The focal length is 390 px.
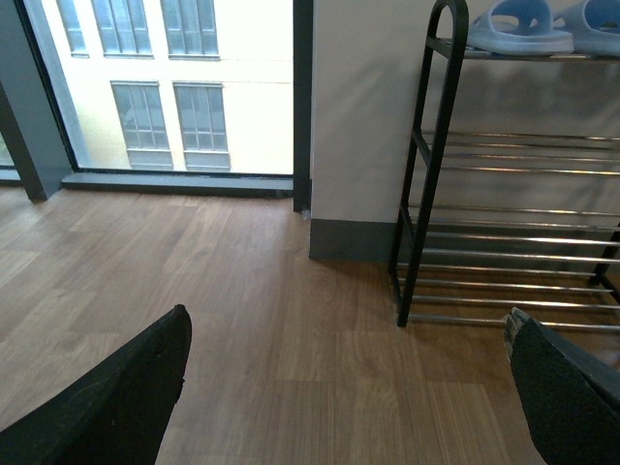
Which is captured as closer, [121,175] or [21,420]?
[21,420]

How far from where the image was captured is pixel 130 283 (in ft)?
2.94

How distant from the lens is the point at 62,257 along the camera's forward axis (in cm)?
99.4

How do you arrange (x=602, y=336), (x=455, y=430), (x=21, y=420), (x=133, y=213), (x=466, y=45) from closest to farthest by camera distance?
(x=21, y=420) < (x=466, y=45) < (x=455, y=430) < (x=602, y=336) < (x=133, y=213)

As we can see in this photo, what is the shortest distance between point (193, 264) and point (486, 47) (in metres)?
0.76

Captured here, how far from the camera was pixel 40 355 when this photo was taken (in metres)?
0.71

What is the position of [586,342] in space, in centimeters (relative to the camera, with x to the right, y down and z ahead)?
(53.4, 20.1, 73.7)

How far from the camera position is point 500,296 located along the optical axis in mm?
840

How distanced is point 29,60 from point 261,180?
812 millimetres

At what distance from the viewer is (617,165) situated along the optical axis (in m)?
0.77

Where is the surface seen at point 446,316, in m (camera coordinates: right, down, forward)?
(0.278, 0.159, 0.784)

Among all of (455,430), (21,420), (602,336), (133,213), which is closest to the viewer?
(21,420)

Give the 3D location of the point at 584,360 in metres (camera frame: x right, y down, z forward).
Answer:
(0.055, 0.024, 0.076)

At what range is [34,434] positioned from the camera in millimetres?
60

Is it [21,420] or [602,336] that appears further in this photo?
[602,336]

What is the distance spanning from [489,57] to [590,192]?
0.51 meters

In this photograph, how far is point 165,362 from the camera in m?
0.08

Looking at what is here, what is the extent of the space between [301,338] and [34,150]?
1.11 meters

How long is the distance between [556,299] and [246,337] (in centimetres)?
66.7

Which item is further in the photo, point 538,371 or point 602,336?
point 602,336

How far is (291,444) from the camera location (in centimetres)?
57.4

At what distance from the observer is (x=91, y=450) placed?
6.2 centimetres

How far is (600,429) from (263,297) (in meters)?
0.80
